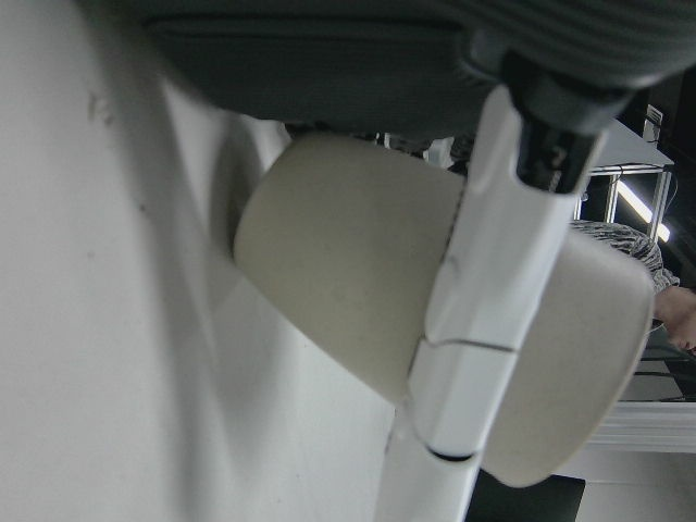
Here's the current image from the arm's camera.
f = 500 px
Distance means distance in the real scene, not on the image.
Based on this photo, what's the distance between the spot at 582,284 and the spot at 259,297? 11.3 centimetres.
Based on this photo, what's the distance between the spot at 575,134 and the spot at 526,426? 6.5 centimetres.
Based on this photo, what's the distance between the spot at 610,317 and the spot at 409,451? 5.2 centimetres.
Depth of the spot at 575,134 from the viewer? 7.2 centimetres.
